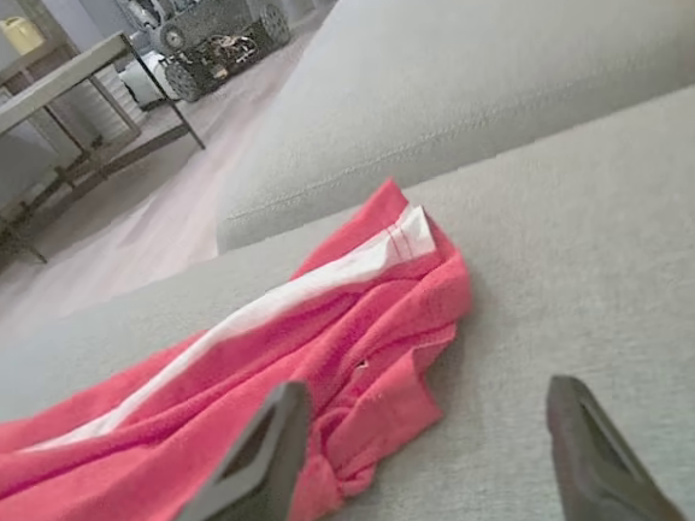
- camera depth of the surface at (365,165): 0.592 meters.
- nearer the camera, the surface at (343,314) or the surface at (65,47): The surface at (343,314).
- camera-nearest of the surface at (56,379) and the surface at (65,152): The surface at (56,379).
